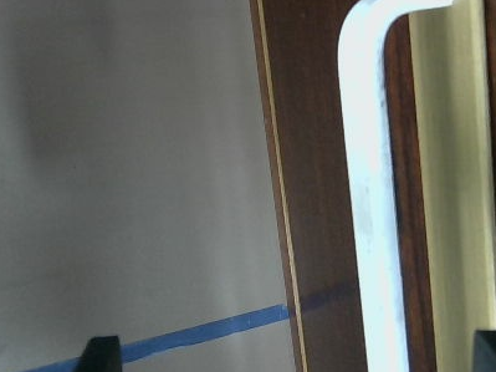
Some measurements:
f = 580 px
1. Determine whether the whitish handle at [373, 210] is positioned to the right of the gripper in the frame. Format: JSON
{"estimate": true}
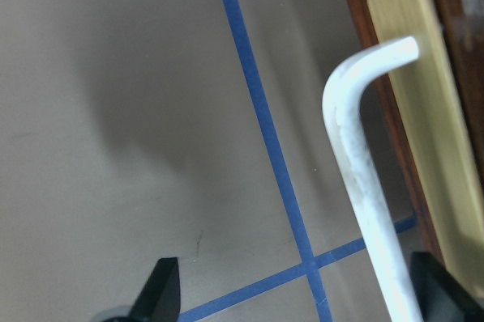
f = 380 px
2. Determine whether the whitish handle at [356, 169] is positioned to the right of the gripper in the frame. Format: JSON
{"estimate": true}
